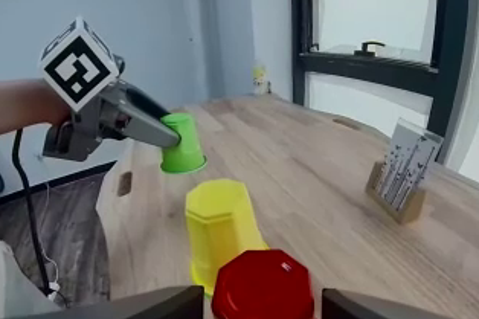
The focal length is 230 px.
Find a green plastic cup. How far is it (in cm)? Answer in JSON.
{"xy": [179, 159], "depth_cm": 32.4}
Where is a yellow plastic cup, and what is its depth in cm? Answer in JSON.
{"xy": [220, 217], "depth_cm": 14.6}
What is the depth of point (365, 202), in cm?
38.7
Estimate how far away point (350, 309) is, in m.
0.07
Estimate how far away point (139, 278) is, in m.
0.28
